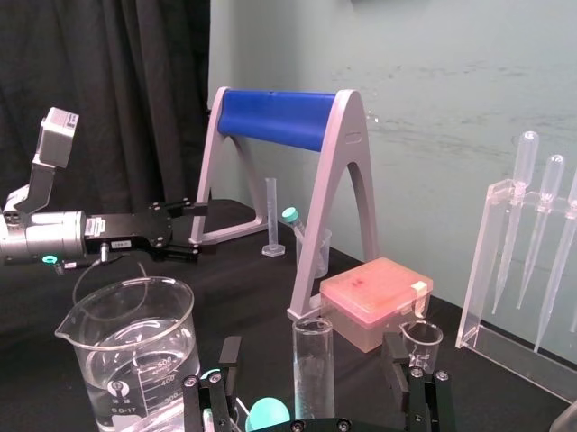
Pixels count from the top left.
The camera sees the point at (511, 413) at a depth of 32 centimeters.
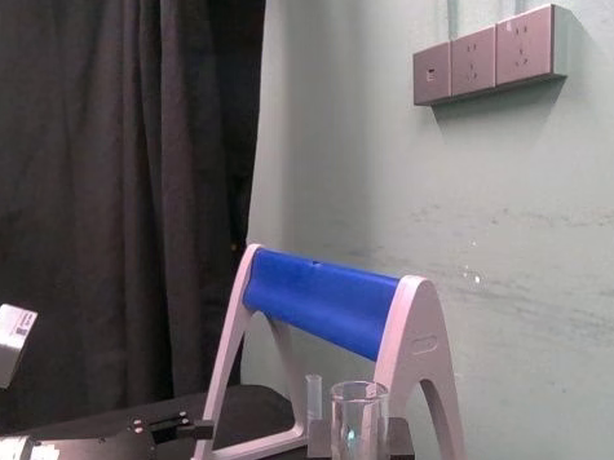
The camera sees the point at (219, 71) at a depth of 121 centimeters.
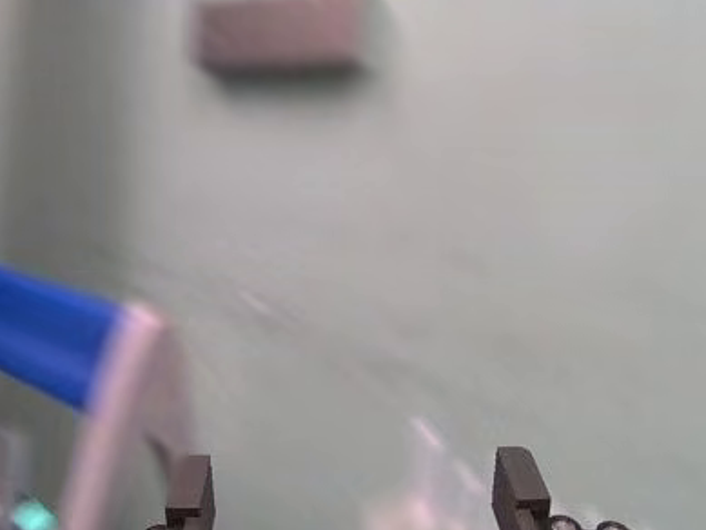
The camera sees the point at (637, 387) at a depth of 64 centimeters.
